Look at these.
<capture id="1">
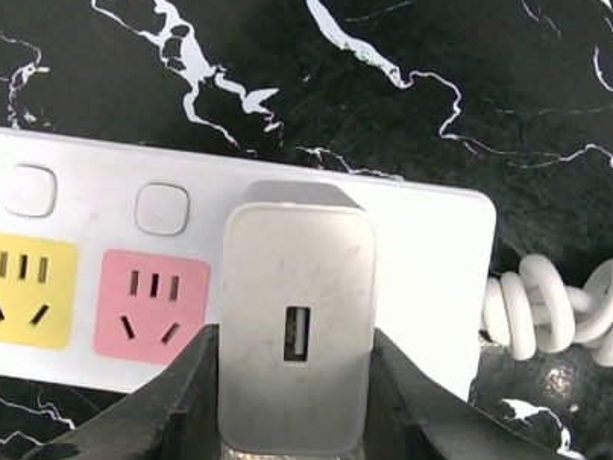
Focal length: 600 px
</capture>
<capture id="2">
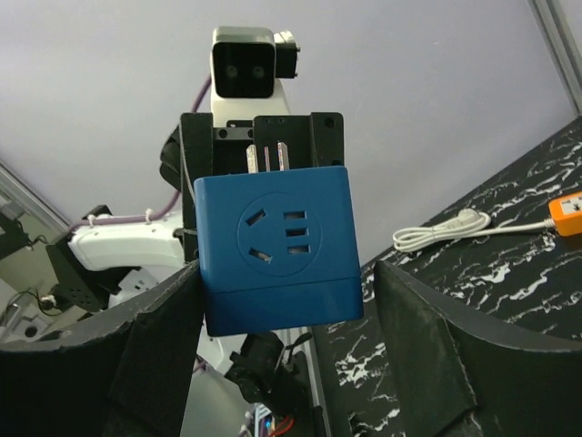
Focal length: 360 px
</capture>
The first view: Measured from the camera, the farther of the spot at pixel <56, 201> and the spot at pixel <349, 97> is the spot at pixel <349, 97>.
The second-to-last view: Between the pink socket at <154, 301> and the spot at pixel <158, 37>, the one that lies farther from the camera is the spot at pixel <158, 37>.
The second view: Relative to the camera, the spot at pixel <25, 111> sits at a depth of 68.0 centimeters.
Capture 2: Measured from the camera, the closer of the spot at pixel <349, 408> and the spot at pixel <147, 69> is the spot at pixel <349, 408>.
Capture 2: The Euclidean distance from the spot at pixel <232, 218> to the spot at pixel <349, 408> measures 47.4 centimeters.
